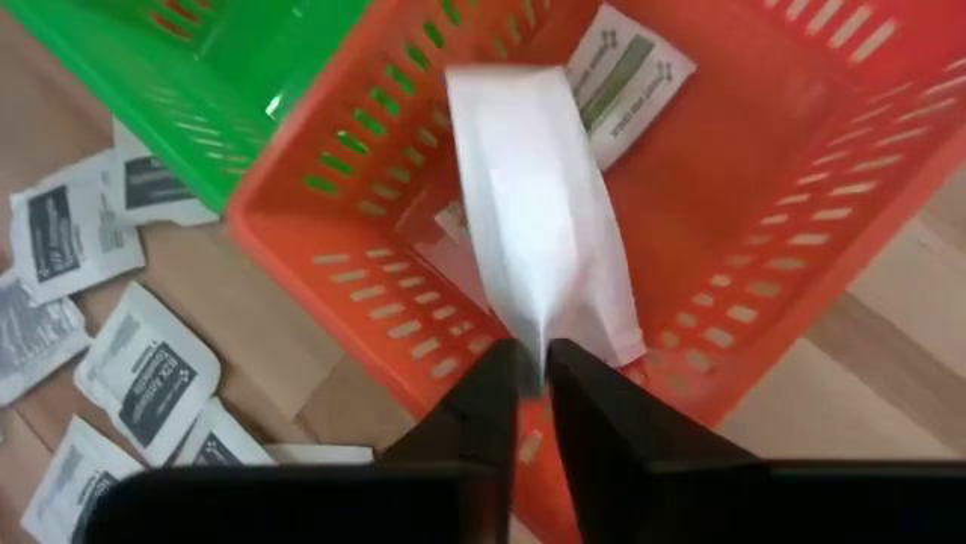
Wrist-cam up/down from the tool axis toward the plain white packet at [548, 247] ... up
the narrow white packet at [148, 369] forward separation from fingertips along the tool axis ... 7 centimetres
the orange basket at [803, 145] height off gripper centerline, wrist view ... up: 4 centimetres
the white strip packet at [92, 463] forward separation from fingertips along the tool axis ... 6 centimetres
